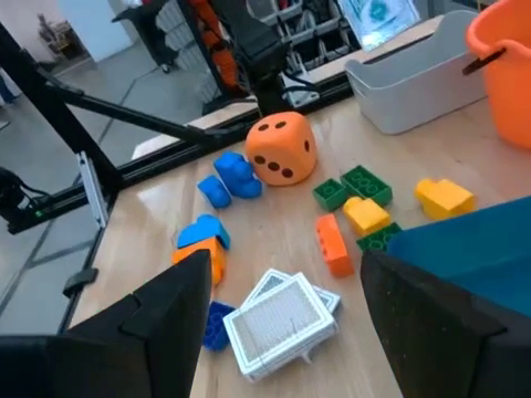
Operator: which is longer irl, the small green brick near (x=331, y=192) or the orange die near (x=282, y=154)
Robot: the orange die
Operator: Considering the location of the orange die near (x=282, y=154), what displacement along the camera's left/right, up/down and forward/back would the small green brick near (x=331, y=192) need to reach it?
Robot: left 0.056 m, up 0.054 m, forward 0.049 m
